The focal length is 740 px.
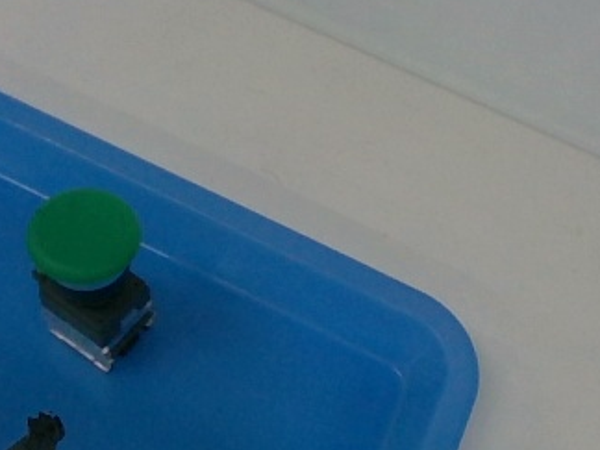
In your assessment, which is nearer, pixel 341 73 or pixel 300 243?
pixel 300 243

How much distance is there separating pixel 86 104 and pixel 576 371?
0.913 feet

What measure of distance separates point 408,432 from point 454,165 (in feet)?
0.55

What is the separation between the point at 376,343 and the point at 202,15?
0.23 meters

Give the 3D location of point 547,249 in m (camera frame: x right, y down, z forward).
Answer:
(0.128, 0.013, 0.381)

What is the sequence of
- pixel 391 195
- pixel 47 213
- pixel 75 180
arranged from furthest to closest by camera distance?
pixel 391 195
pixel 75 180
pixel 47 213

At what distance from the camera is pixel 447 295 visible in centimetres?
35.2

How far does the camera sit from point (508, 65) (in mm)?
438

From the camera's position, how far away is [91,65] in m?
0.41

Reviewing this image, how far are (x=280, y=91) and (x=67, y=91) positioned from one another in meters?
0.11

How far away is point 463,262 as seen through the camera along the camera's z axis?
36.6cm

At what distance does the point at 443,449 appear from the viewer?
0.27 metres

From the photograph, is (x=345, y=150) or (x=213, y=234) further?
(x=345, y=150)

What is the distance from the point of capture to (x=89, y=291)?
0.26m

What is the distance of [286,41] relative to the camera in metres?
0.44

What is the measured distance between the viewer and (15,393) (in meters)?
0.29

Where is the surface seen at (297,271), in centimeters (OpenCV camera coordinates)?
(-0.1, 2.0, 31.6)

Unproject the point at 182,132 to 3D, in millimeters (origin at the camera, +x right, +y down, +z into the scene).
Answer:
(-61, -48, 387)

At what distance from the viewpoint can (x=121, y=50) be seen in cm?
41.6

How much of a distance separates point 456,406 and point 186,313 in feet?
0.40

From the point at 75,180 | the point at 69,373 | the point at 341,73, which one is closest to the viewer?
the point at 69,373

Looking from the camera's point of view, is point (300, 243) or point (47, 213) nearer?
point (47, 213)

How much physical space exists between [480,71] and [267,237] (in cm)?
20.1
